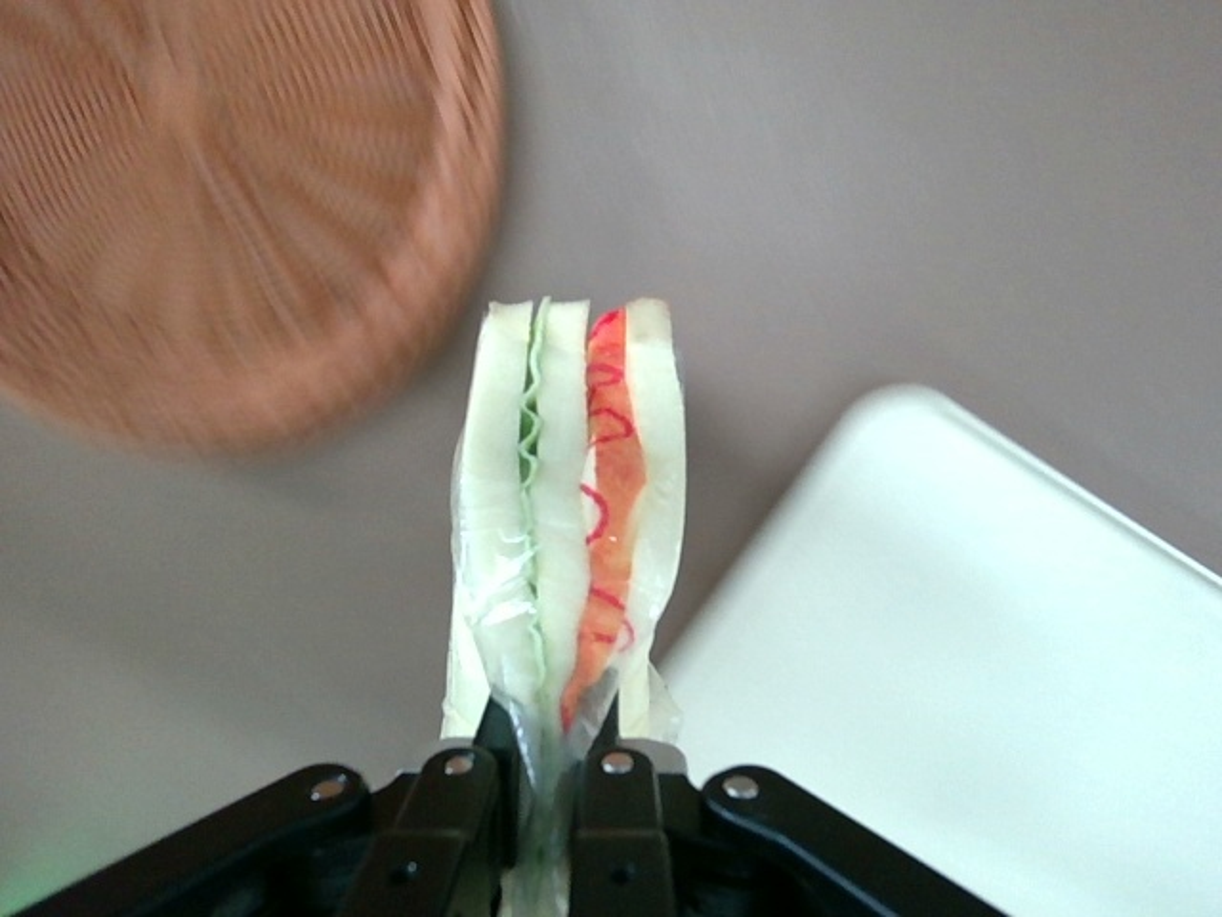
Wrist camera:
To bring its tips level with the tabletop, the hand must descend 21 centimeters.
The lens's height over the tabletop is 36 centimeters.
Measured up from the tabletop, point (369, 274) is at 2 centimeters.
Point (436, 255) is 6 centimeters above the tabletop.
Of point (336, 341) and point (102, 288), point (102, 288) is lower.
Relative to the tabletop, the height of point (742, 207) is 0 centimeters.
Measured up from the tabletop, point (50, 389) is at 5 centimeters.
